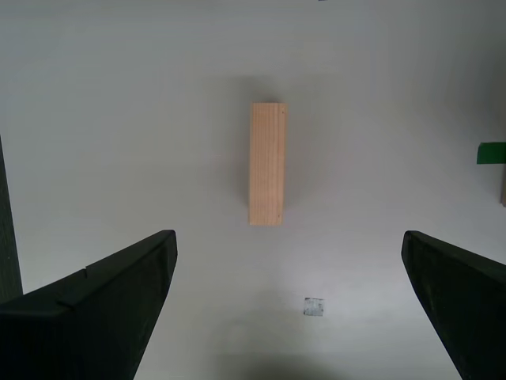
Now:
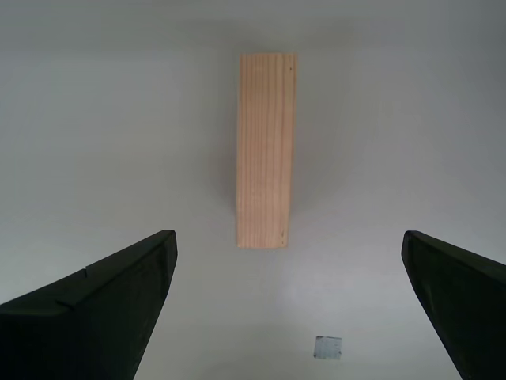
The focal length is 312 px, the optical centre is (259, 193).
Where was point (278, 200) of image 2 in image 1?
[276, 193]
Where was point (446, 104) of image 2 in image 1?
[389, 131]
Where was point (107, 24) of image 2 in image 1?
[162, 80]
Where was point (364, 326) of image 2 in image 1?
[340, 289]
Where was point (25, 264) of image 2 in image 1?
[95, 245]
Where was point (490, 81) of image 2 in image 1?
[417, 116]
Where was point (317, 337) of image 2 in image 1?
[305, 298]
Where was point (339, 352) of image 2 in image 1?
[322, 310]
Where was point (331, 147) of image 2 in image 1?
[312, 160]
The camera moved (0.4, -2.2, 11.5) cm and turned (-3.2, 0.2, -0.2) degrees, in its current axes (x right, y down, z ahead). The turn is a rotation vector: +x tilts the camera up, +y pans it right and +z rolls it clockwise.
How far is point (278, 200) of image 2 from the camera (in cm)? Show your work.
Same point in image 1: (276, 193)
Lens distortion: small
With the camera's turn undone = (276, 193) rotated by (3.2, -0.2, 0.2) degrees = (275, 176)
Disparity in y = 176 − 200 = -24 px
Pixels from centre = 176 − 193 = -17 px
Depth = (focal length × move down − pixels from centre × move ahead) / disparity = (312 × (-2.2) − (-17) × 11.5) / (-24) = (-686.4 − (-195.5)) / (-24) = -490.9 / (-24) = 20.5 cm
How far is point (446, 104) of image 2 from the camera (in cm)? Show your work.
Same point in image 1: (389, 131)
Lens distortion: small
With the camera's turn undone = (389, 131) rotated by (3.2, -0.2, 0.2) degrees = (390, 113)
Disparity in x = 390 − 446 = -56 px
Pixels from centre = 390 − 259 = 131 px
Depth = (focal length × move right − pixels from centre × move ahead) / disparity = (312 × 0.4 − 131 × 11.5) / (-56) = (124.8 − 1506.5) / (-56) = -1381.7 / (-56) = 24.7 cm
